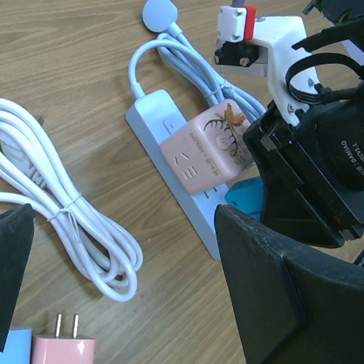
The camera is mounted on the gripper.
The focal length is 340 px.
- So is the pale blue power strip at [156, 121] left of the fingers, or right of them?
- Right
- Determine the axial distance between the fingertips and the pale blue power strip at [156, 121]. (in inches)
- 6.1in
